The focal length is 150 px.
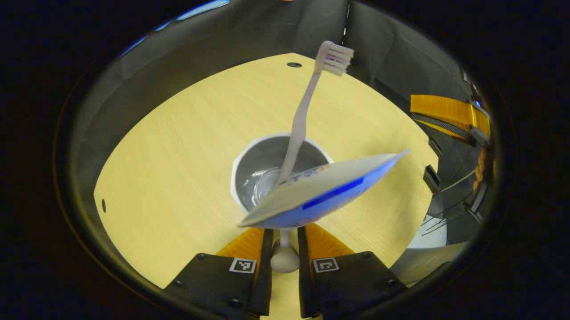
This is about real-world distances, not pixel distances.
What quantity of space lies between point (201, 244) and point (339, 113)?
0.425 metres

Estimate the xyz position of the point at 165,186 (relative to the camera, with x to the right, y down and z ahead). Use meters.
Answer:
(-0.241, 0.056, 0.205)

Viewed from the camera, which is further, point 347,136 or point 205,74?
point 205,74

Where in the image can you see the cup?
(271,173)

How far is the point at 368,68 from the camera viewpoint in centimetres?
43.2

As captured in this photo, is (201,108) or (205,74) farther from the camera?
(205,74)

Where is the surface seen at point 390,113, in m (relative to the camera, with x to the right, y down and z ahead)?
(0.319, -0.165, 0.315)

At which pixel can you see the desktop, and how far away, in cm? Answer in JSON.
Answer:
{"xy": [178, 155], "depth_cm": 23.7}

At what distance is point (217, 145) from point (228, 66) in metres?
0.425

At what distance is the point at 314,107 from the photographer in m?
0.311

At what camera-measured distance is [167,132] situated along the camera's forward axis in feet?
0.862

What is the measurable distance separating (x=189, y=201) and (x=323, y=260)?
238 millimetres

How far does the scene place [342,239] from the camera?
0.188m

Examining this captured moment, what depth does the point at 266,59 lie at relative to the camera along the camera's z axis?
44.4cm

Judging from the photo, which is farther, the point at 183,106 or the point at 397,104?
the point at 397,104

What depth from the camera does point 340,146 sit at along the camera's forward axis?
267 millimetres

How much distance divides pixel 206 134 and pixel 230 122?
0.061 meters

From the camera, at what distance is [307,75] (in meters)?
0.377

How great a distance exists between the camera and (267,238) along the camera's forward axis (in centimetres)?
10.2
